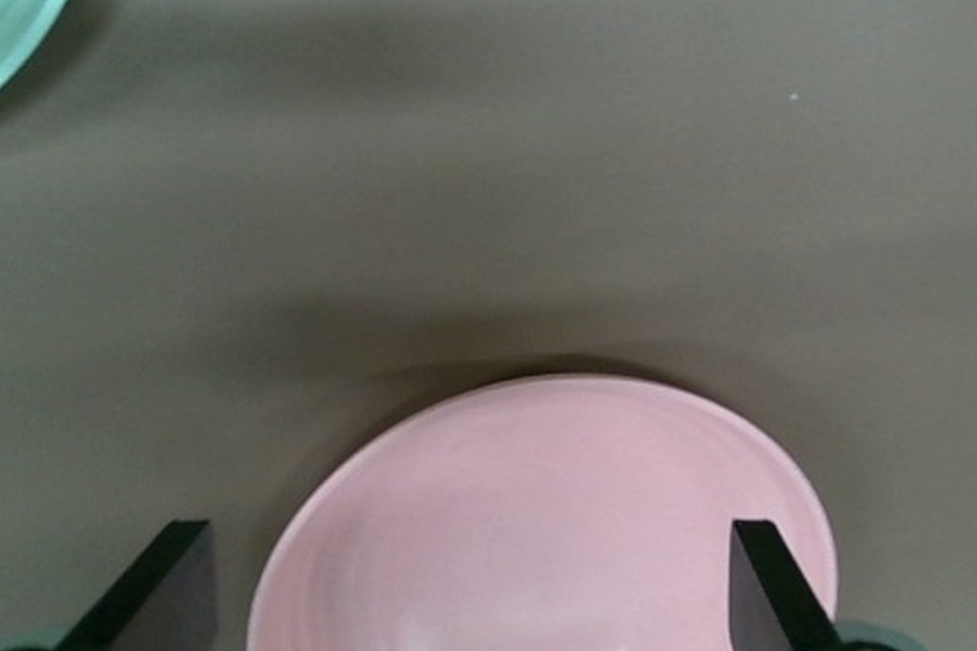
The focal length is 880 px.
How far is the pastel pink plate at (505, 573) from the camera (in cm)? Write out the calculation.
Real size ~ 18.6 cm
Opposite edges: (271, 558), (834, 558)
Size in the image = 834 - 271 = 563 px
Depth = focal length * real size / size in the image = 880 * 18.6 / 563 = 29.1 cm
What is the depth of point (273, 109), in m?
0.248
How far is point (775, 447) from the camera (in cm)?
28.0
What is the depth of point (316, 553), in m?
0.279
